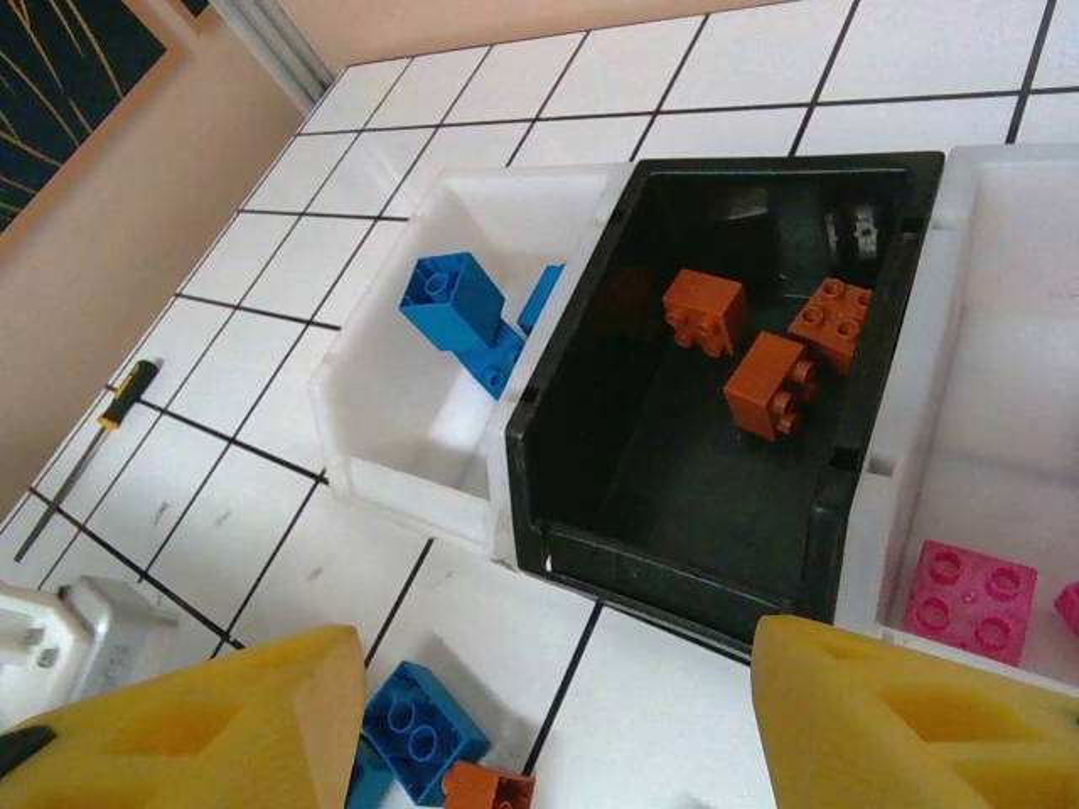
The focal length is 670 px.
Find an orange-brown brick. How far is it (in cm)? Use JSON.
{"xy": [769, 383], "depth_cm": 26.4}
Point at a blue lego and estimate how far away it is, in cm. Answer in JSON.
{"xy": [417, 725], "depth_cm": 27.2}
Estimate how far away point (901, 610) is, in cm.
21.9
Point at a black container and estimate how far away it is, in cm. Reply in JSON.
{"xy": [705, 526], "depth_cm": 27.8}
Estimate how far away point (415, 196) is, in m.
0.509
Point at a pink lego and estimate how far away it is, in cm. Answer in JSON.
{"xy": [971, 599], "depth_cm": 20.7}
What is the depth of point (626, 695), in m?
0.262
